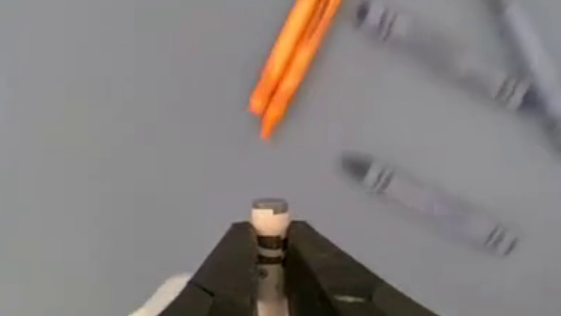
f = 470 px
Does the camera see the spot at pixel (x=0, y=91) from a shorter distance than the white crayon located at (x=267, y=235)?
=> nope
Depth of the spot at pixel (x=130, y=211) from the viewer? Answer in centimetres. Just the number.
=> 23.7
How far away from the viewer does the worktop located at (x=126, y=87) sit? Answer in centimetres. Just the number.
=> 22.1
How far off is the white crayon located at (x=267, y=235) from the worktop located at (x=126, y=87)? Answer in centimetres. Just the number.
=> 15.0
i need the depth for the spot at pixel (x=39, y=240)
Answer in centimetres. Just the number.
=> 24.1
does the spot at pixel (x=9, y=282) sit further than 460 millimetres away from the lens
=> nope
